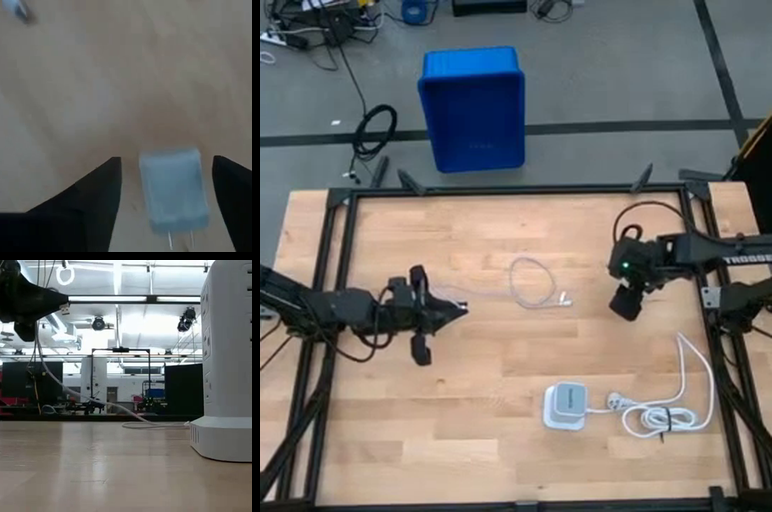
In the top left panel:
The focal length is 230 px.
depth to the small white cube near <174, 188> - 0.101 m
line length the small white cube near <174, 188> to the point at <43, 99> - 0.100 m
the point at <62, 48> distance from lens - 0.147 m
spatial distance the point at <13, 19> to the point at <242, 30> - 0.145 m
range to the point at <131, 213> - 0.147 m
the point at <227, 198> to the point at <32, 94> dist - 0.128 m
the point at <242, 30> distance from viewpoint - 0.136 m
